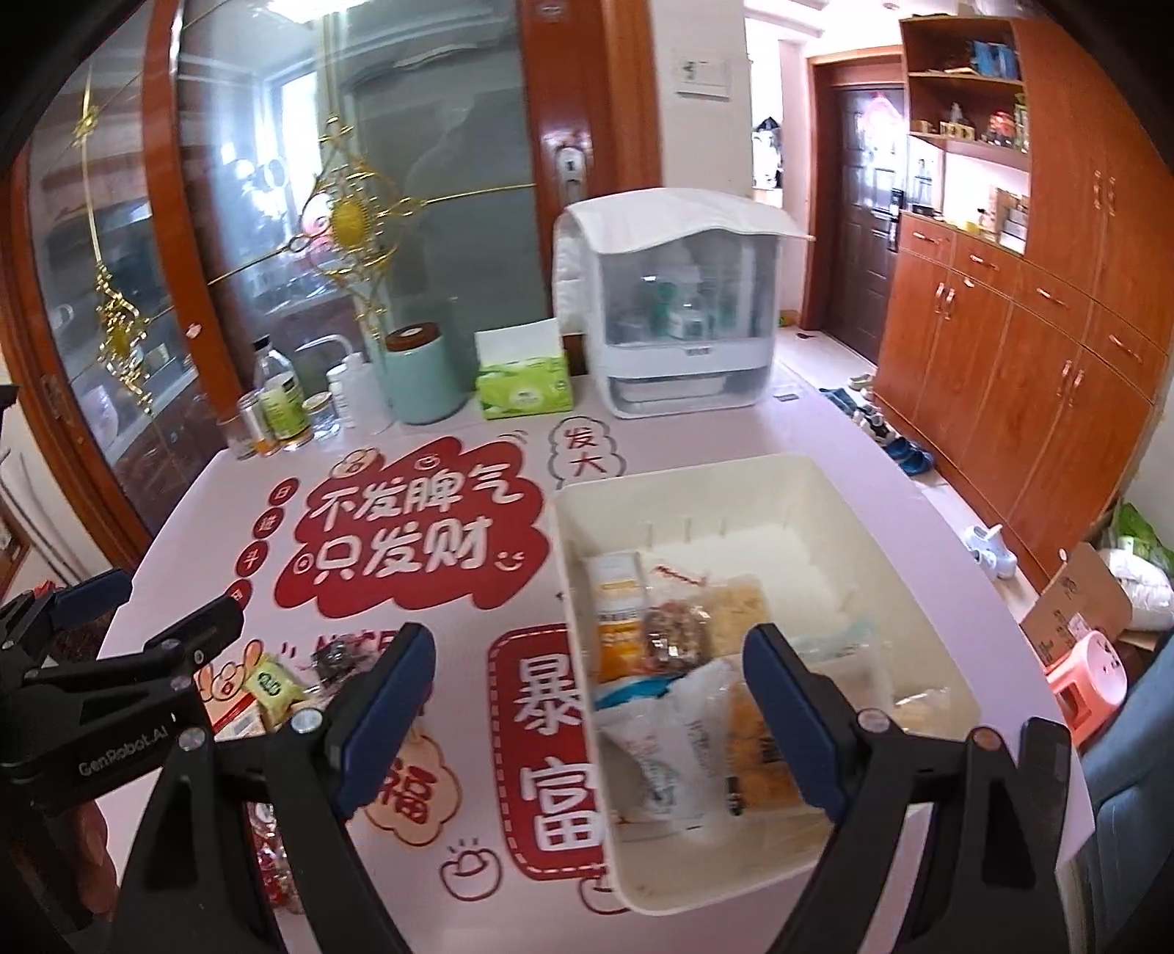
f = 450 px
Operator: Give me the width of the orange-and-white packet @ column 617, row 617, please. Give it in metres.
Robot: 0.039 metres
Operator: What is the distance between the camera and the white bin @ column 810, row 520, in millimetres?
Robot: 386 millimetres
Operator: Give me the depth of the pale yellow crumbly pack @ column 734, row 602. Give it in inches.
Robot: 13.1 inches
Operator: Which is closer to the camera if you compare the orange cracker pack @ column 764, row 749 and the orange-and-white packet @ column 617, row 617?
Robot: the orange cracker pack
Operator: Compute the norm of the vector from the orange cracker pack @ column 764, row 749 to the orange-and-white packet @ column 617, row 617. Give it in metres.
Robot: 0.161 metres
